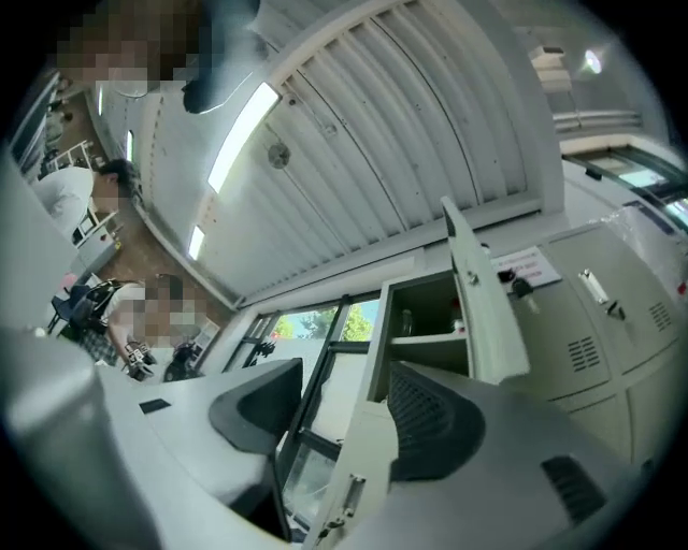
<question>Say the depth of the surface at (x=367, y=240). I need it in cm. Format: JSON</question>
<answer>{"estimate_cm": 177}</answer>
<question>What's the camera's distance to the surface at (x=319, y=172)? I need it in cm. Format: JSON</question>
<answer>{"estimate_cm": 137}</answer>
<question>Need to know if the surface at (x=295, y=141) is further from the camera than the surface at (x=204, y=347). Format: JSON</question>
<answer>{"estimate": false}</answer>
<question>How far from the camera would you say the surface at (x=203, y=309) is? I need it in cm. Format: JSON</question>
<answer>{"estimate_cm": 344}</answer>
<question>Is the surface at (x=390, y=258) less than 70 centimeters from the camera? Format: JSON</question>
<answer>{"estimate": false}</answer>
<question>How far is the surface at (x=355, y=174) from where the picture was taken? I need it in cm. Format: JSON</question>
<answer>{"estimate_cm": 131}</answer>
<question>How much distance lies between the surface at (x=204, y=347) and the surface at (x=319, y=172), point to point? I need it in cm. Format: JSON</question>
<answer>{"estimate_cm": 449}</answer>
